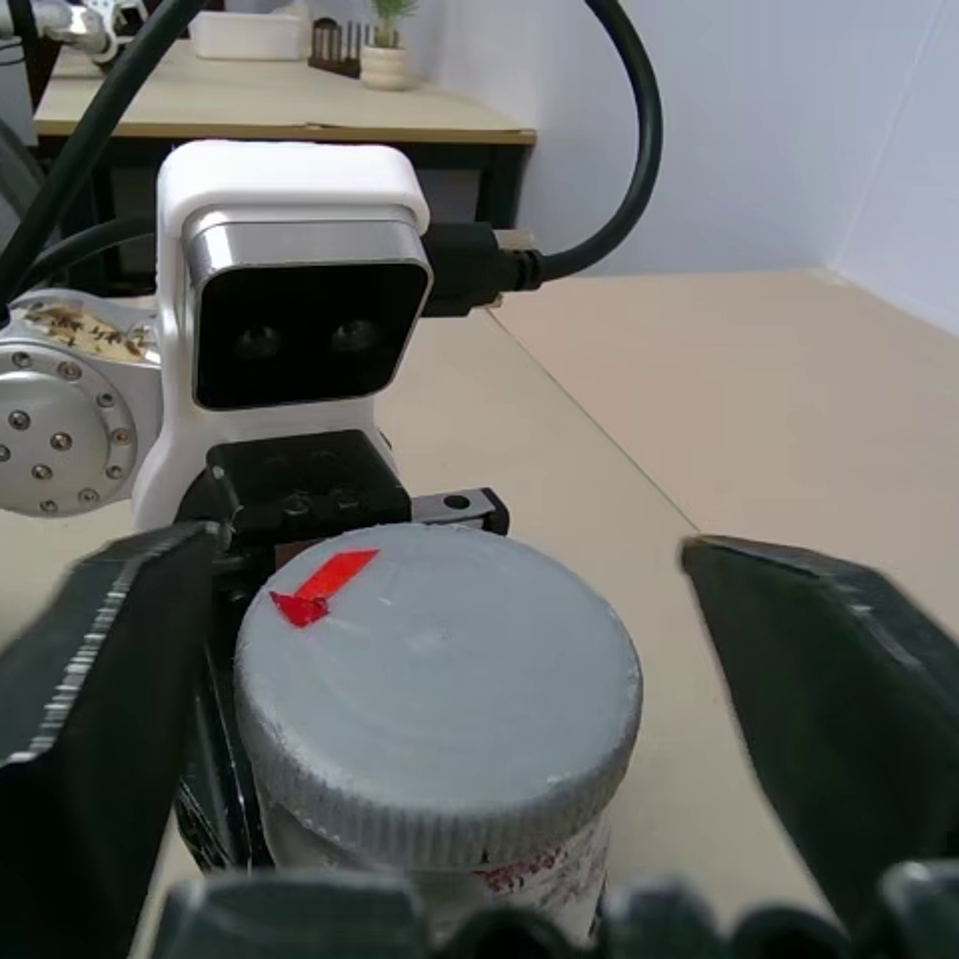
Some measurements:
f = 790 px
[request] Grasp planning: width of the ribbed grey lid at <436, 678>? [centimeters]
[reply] 4cm or so.
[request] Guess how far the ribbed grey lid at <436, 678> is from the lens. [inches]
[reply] About 3in from the camera.
